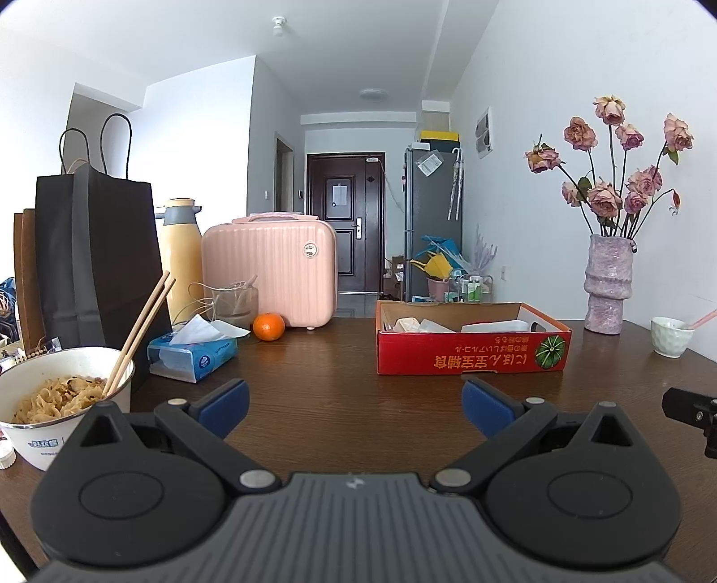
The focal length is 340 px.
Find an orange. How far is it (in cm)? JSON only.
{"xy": [267, 326], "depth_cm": 64.9}
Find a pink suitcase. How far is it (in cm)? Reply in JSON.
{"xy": [290, 251], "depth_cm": 69.5}
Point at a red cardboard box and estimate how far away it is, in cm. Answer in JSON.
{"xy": [538, 351], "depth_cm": 48.4}
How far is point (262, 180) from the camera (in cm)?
320.9
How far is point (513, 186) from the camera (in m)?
1.813
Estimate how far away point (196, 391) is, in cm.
43.4
